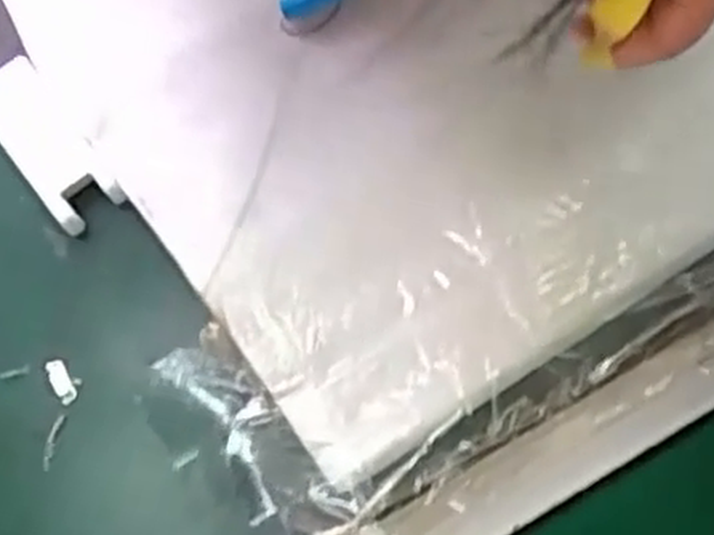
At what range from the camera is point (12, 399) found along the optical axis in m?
0.564

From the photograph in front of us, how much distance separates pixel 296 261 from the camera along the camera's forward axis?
0.555 meters

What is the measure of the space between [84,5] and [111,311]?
0.574ft

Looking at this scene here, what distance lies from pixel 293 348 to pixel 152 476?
0.329 ft

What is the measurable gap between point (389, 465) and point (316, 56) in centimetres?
23.2

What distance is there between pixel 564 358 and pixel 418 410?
8.4cm

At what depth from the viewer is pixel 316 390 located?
0.548 m

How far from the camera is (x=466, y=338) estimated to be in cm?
55.0

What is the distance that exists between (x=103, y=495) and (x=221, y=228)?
0.153 metres

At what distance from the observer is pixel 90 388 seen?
56.2 centimetres

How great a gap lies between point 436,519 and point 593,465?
0.090 metres

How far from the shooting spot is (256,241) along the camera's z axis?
1.816ft

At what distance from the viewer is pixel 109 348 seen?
565mm

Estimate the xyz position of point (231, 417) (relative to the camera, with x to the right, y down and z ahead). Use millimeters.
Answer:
(-67, 80, 554)

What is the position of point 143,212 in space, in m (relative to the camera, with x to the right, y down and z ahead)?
(-0.117, -0.031, 0.562)

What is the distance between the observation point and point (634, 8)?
432mm

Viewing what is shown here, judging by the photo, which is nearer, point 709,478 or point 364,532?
point 364,532

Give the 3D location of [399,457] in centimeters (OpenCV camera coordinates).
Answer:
(2.3, 10.0, 54.1)

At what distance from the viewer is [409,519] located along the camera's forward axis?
53.5 cm
